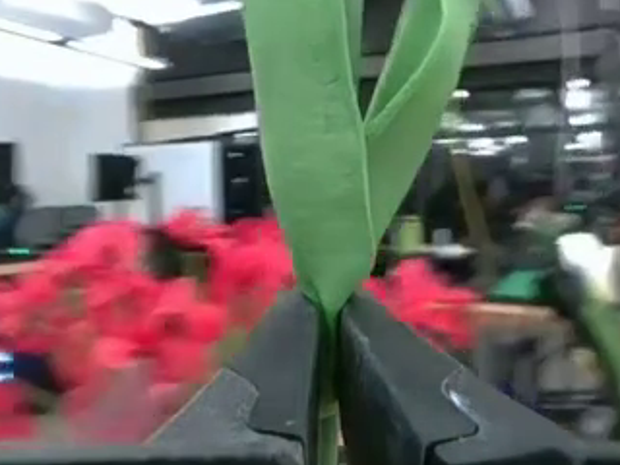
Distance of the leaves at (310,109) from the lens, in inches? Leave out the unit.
3.9

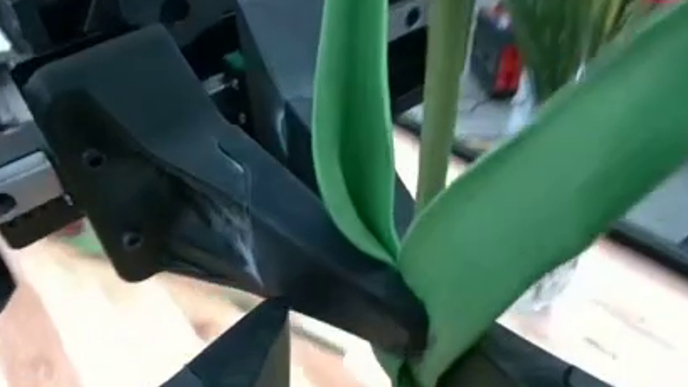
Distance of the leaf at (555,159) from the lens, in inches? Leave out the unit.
2.9

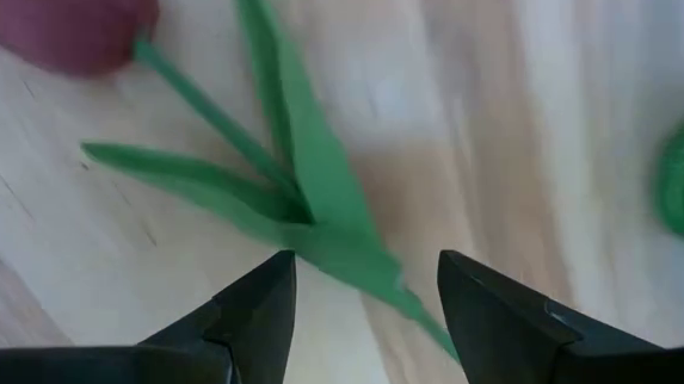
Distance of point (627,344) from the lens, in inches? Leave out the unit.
2.3

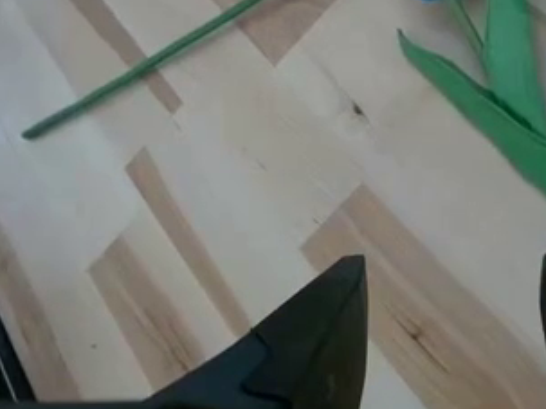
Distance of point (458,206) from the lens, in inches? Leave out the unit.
8.2

